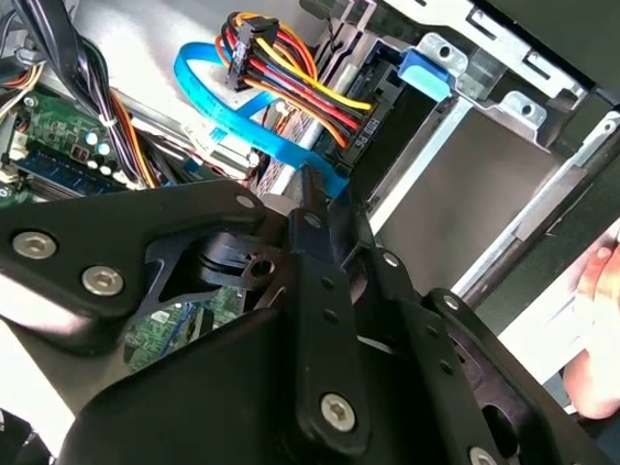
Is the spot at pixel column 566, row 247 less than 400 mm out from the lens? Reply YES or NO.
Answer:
YES.
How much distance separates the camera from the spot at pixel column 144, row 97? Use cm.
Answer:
Roughly 28.9 cm.
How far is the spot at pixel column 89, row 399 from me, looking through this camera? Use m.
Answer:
Roughly 0.063 m.
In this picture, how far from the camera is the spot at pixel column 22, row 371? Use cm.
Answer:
Roughly 6.6 cm.
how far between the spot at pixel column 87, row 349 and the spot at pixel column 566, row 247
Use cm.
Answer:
Roughly 15.5 cm.
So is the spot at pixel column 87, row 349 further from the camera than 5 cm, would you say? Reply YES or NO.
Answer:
YES.
